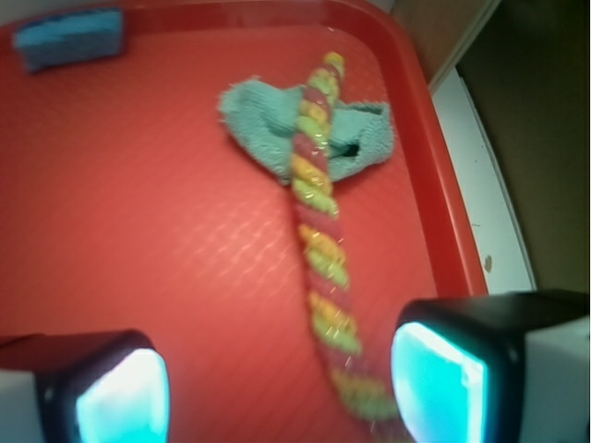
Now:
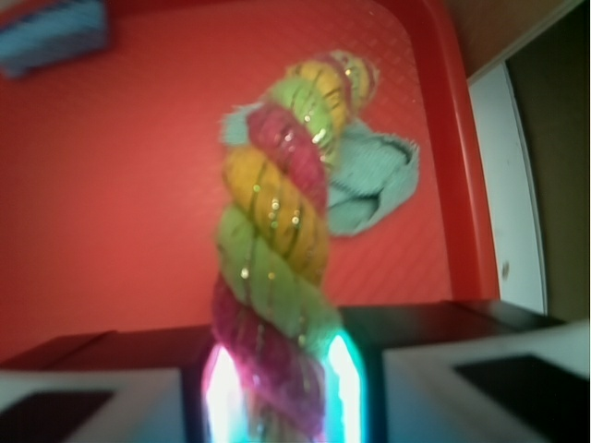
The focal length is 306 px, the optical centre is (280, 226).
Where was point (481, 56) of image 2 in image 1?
[437, 64]
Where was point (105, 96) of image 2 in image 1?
[109, 89]
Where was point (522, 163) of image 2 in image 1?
[489, 162]
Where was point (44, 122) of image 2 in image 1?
[51, 106]
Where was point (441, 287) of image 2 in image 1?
[421, 272]
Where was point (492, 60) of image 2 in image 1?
[445, 63]
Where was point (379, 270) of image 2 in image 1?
[355, 252]
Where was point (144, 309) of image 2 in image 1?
[108, 279]
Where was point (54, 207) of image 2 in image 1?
[41, 177]
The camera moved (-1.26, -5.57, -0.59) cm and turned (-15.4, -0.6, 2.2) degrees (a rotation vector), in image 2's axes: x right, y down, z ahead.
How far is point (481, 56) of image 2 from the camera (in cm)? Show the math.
Same point in image 1: (437, 64)
Lens distortion: too large to triangulate
Depth ≈ 14.6 cm
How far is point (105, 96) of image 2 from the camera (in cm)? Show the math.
Same point in image 1: (109, 89)
Lens distortion: too large to triangulate
Depth ≈ 16.2 cm
